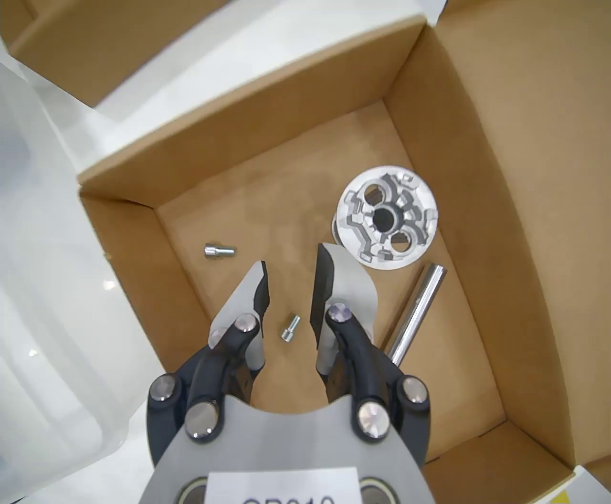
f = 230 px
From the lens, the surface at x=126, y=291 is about 12 cm away.
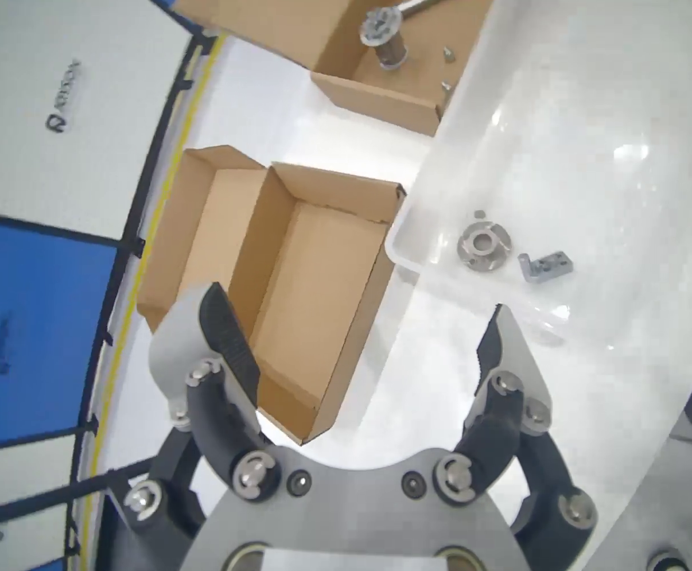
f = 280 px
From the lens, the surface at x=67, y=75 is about 108 cm away.
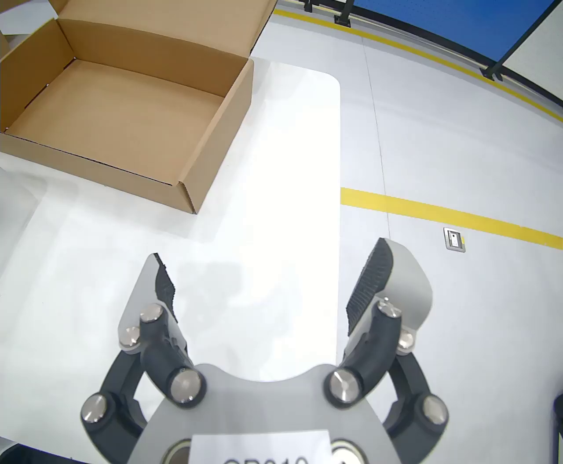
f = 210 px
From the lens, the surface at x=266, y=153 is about 29 cm away.
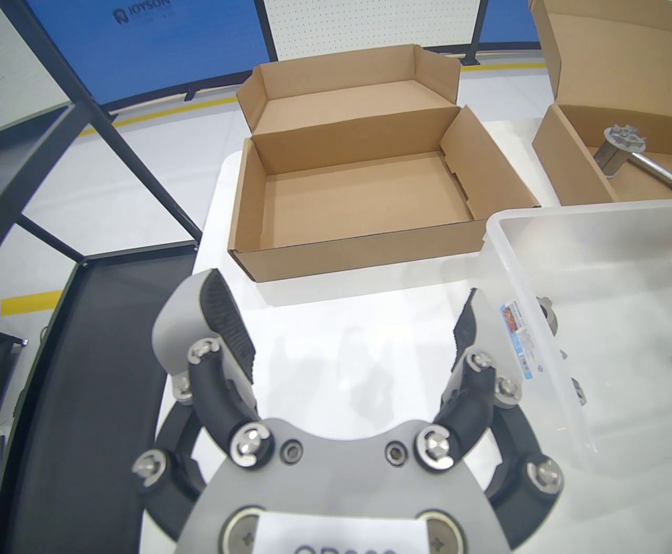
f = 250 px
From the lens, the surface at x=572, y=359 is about 23 cm away.
